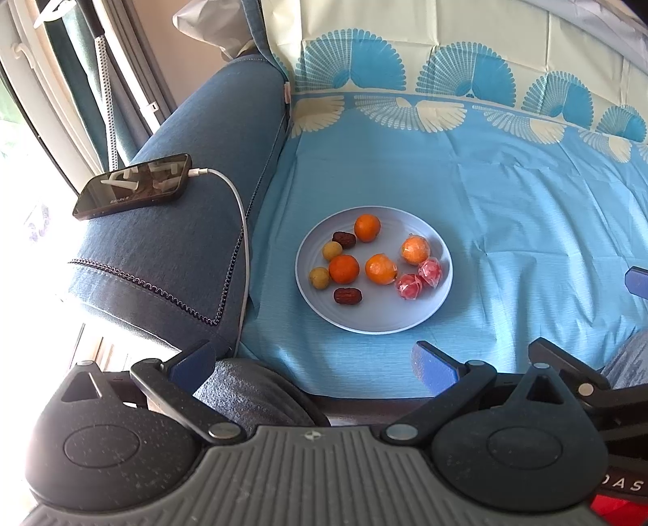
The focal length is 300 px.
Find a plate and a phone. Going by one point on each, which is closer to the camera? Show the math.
Plate: at (381, 313), depth ≈ 35.2 cm
Phone: at (156, 181), depth ≈ 30.4 cm
Depths: 30.4 < 35.2
Closer to the camera: phone
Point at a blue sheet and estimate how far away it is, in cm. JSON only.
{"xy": [543, 229], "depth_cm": 39.3}
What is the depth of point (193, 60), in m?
0.768
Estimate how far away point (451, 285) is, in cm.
36.5
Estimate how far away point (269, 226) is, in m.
0.447
